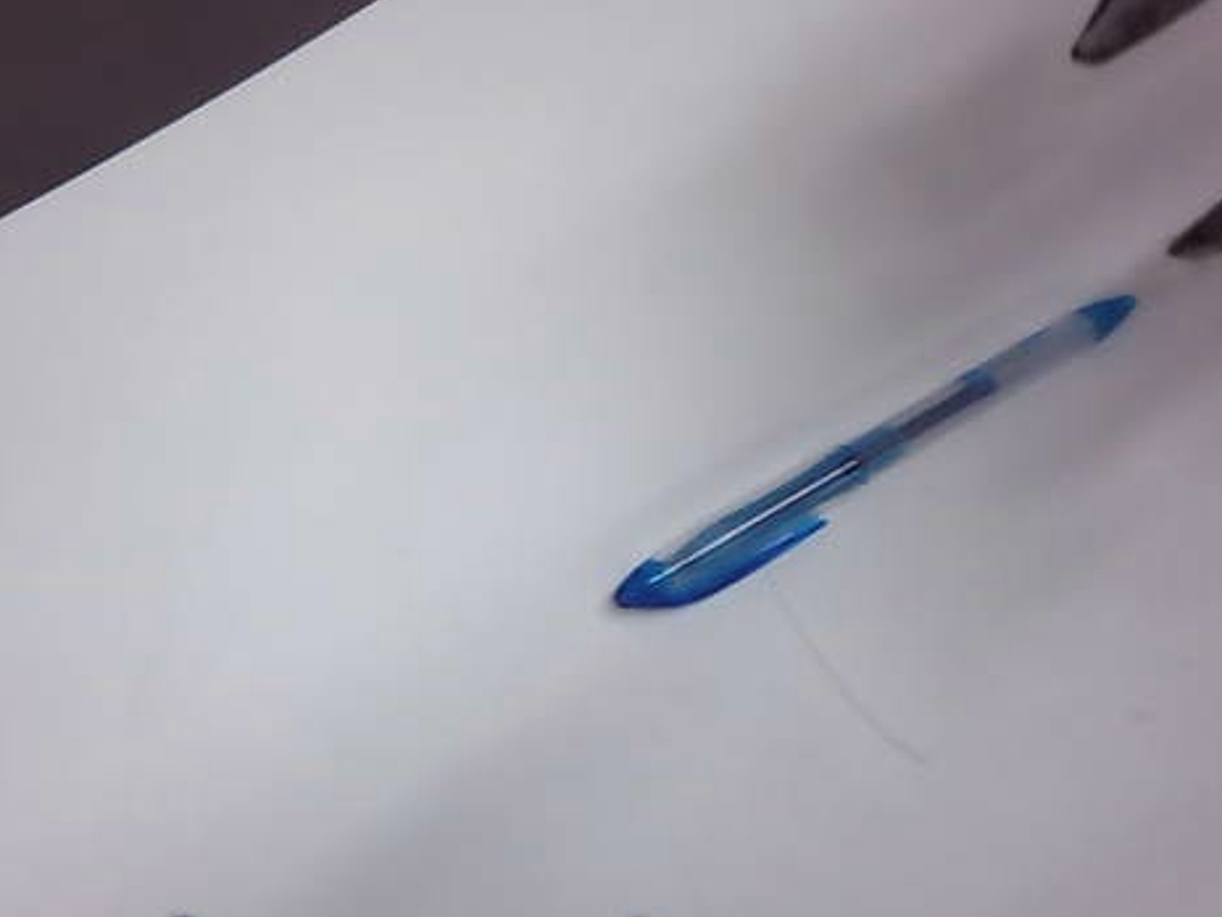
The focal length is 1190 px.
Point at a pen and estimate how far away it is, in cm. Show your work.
Location: (722, 552)
Opposite edges: (630, 607), (1130, 309)
Span in the image = √((1130 - 630)² + (607 - 309)²) = 582 px
Real span ≈ 14.9 cm
Depth = focal length × real span / span in the image = 1190 × 14.9 / 582 = 30.5 cm
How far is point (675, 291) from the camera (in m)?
0.30
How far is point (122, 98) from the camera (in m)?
0.75
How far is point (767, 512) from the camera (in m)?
0.28
